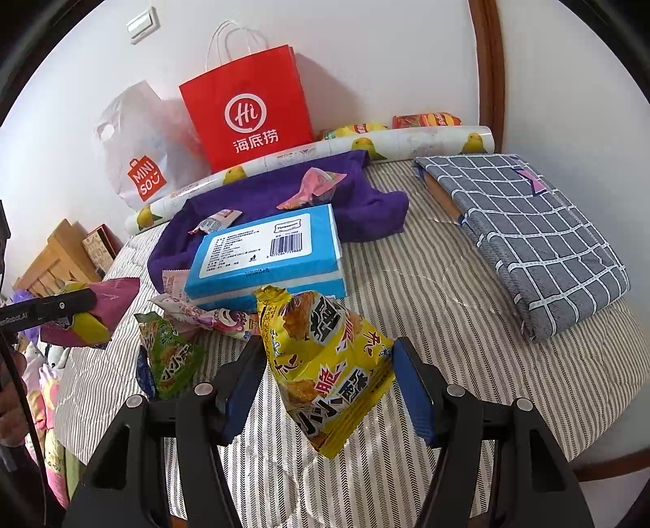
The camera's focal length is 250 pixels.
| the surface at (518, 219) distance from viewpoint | 9.4in. |
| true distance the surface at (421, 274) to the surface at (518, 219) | 6.1in. |
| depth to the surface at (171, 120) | 15.2in. |
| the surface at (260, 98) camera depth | 14.5in. |
